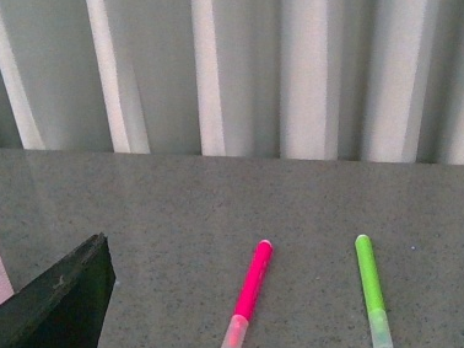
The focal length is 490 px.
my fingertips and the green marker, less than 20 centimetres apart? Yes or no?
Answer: no
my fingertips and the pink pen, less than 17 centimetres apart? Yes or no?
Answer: no
